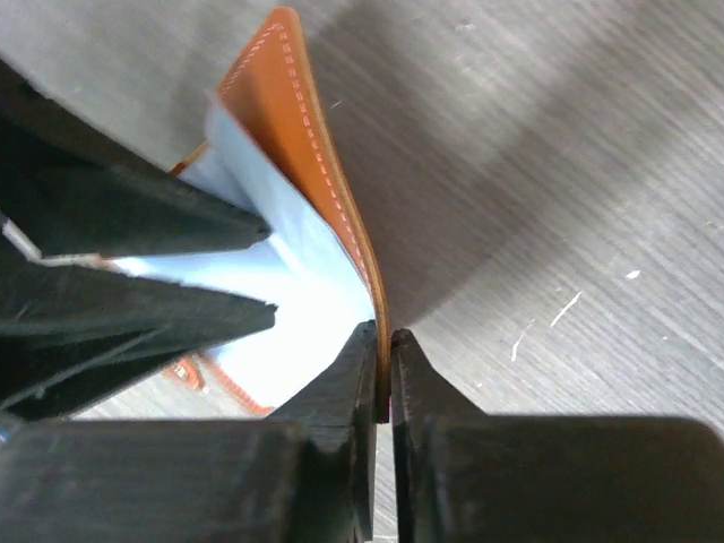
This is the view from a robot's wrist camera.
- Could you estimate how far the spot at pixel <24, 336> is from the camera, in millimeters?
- 134 millimeters
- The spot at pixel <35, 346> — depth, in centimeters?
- 13.7 centimeters
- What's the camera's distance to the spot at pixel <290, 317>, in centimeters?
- 19.2 centimeters
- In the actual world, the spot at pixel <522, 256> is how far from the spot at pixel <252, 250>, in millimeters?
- 100 millimeters
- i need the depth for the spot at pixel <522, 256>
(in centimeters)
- 16.3 centimeters
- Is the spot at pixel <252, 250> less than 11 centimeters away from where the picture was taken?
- No
